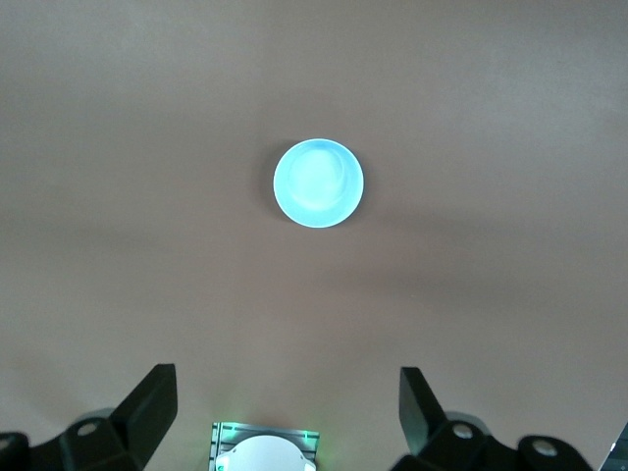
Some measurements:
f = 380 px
the blue bowl at [318, 182] distance from viewpoint:
55 cm
pixel [41, 75] camera range:
49 cm
the blue bowl at [318, 182]–pixel [41, 75] distance:
39 cm
pixel [485, 311] z distance from camera:
63 cm
front-most of pixel [179, 253], pixel [125, 426]:
pixel [125, 426]
